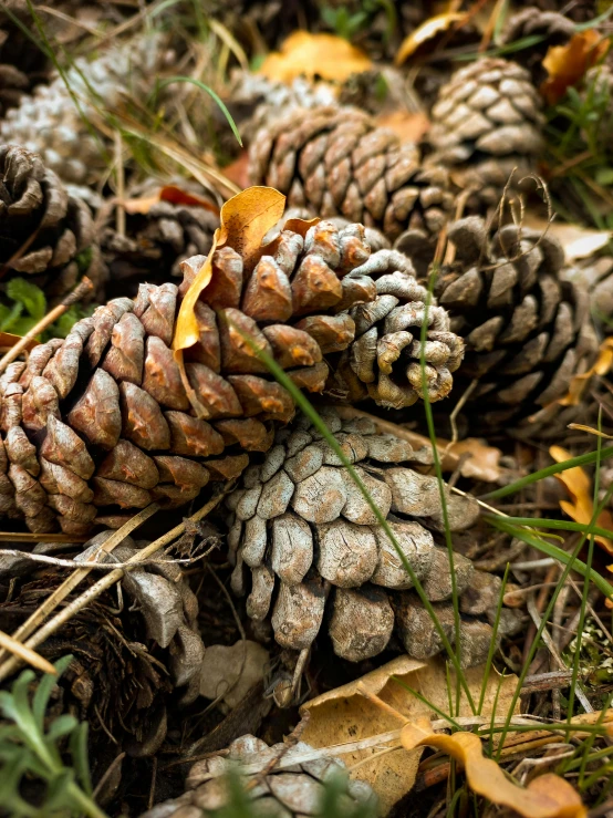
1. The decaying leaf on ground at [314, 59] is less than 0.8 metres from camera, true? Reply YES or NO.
YES
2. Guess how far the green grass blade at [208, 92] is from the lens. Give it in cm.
23.4 centimetres
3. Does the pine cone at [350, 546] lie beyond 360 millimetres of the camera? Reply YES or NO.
NO
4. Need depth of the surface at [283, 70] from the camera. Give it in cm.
34.3 centimetres
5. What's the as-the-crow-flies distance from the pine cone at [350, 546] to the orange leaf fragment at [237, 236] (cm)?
8.1 centimetres
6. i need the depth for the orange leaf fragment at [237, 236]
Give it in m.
0.195 metres
